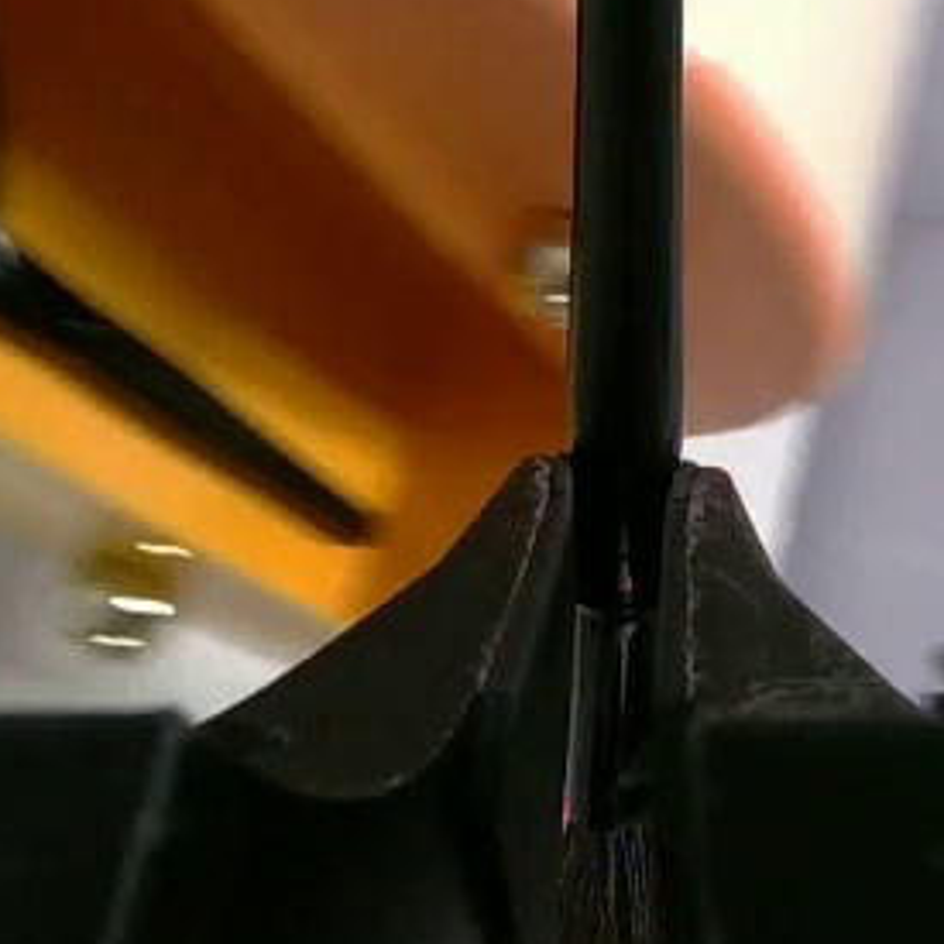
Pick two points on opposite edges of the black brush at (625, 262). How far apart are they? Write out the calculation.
Real size ≈ 1.0 cm
Endpoints: (574, 262), (680, 264)
Size in pixels = sqrt((680 - 574)^2 + (264 - 262)^2) = 106 px
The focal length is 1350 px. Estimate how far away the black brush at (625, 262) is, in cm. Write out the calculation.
Depth = focal length * real size / size in pixels = 1350 * 1.0 / 106 = 12.7 cm
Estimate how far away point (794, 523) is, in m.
0.92
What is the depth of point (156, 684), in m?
0.44
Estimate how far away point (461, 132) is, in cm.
23.5
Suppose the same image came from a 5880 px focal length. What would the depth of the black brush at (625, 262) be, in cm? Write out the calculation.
Depth = focal length * real size / size in pixels = 5880 * 1.0 / 106 = 55.5 cm
